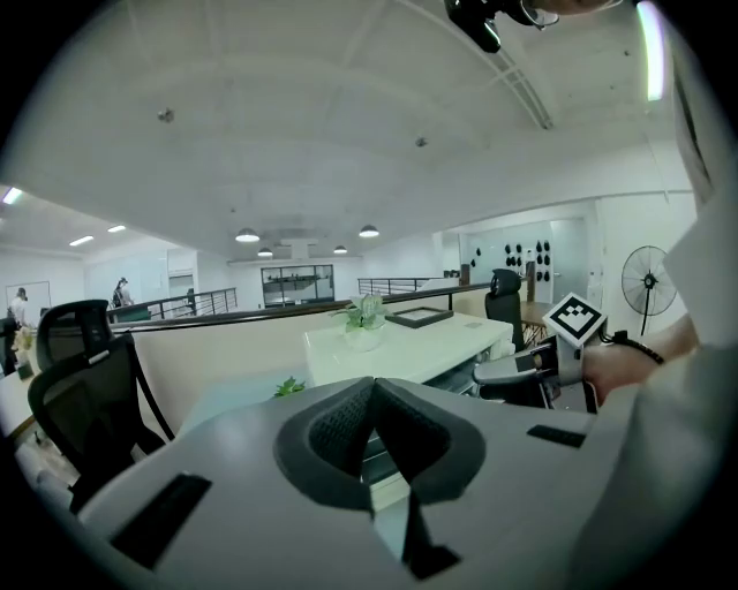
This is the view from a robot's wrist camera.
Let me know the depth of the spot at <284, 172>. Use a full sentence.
The picture puts the spot at <284, 172> at a depth of 116.7 inches.
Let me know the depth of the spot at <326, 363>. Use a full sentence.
The picture puts the spot at <326, 363> at a depth of 9.4 inches.
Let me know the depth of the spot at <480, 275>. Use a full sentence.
The picture puts the spot at <480, 275> at a depth of 190.7 inches.
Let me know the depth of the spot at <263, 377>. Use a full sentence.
The picture puts the spot at <263, 377> at a depth of 24.3 inches.
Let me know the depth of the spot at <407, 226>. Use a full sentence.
The picture puts the spot at <407, 226> at a depth of 179.0 inches.
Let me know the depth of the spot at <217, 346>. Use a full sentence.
The picture puts the spot at <217, 346> at a depth of 22.1 inches.
